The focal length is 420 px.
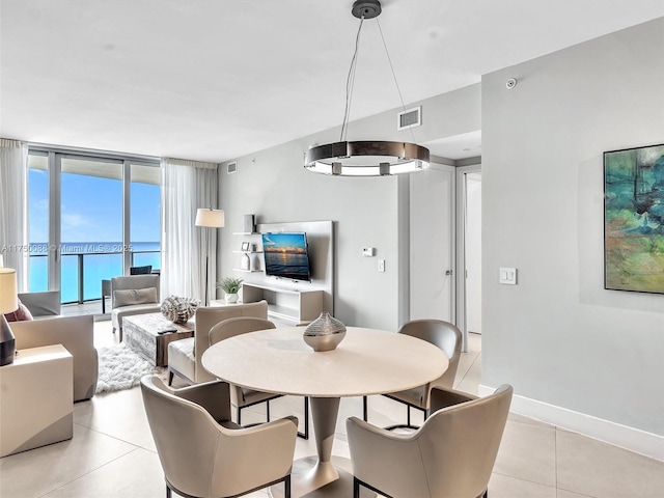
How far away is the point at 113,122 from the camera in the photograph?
4.86 meters

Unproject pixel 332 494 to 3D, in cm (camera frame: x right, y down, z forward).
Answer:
(0, 124, 209)

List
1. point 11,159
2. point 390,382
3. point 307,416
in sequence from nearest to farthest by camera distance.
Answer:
point 390,382 → point 307,416 → point 11,159

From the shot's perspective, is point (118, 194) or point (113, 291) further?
point (118, 194)

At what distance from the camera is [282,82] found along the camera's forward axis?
358 cm

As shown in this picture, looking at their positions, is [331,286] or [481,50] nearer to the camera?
[481,50]

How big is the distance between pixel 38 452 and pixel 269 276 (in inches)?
147

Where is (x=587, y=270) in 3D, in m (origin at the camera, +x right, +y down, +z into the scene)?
(1.74, 0.14, 2.83)

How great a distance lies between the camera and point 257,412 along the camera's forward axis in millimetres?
3117

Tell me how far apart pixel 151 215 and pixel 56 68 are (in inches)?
171

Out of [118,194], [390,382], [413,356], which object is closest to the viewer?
[390,382]

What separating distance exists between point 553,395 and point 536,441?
0.43m

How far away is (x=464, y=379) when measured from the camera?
12.9 feet

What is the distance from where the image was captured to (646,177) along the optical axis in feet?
8.36

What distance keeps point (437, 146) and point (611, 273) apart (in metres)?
2.01

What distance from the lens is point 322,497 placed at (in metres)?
2.07

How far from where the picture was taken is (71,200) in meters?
6.57

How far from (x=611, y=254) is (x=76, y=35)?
379 cm

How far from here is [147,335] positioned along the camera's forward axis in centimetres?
415

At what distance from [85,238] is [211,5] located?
555cm

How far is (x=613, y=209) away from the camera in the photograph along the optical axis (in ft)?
8.80

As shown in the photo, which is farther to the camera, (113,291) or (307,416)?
(113,291)

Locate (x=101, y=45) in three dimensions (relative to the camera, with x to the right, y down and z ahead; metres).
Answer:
(-1.60, -1.41, 2.88)
